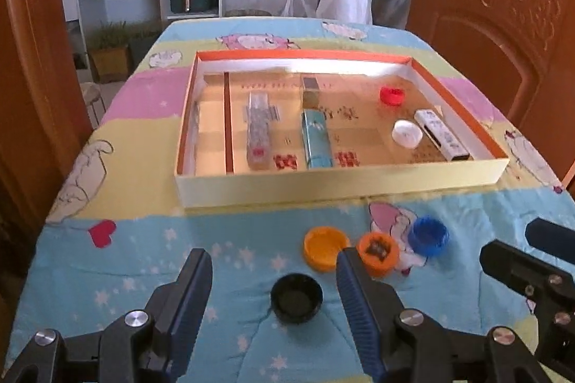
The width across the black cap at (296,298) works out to 31 mm.
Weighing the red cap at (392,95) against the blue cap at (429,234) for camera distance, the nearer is the blue cap.
